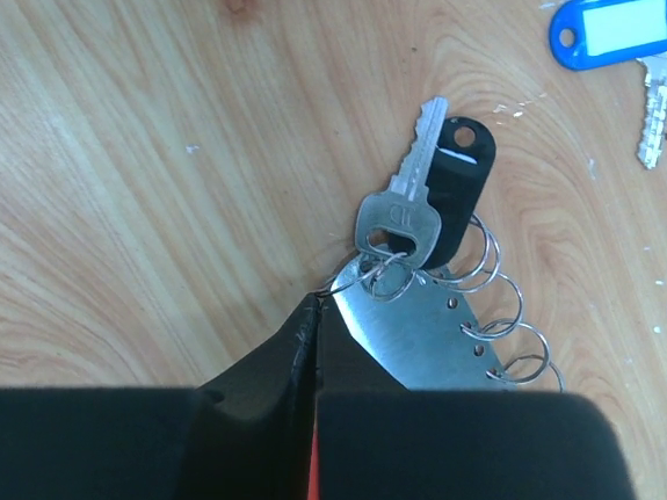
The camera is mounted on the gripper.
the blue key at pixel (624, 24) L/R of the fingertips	Right
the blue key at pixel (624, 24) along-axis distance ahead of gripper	2.9 inches
